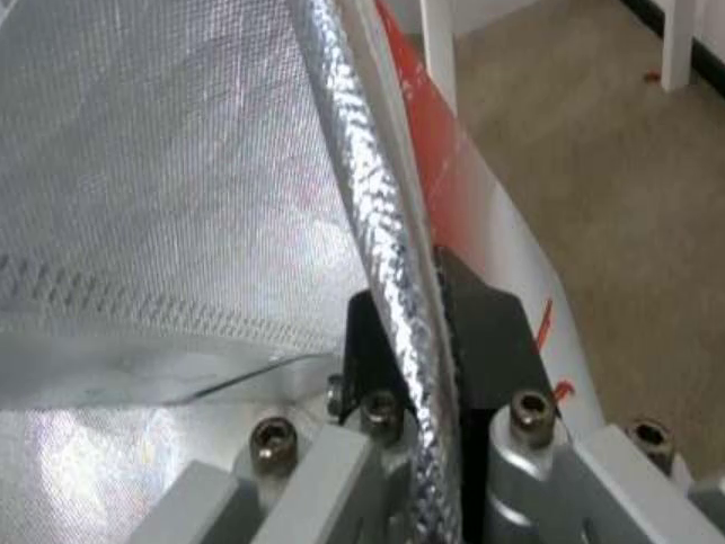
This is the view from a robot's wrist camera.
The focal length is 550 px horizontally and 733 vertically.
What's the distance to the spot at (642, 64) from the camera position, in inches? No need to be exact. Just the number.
48
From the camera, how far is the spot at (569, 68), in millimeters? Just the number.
1293
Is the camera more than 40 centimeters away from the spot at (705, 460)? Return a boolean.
True
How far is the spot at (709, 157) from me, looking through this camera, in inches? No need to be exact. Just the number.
41
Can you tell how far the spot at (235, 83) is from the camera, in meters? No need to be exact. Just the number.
0.16
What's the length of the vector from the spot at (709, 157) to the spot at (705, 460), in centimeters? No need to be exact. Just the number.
50
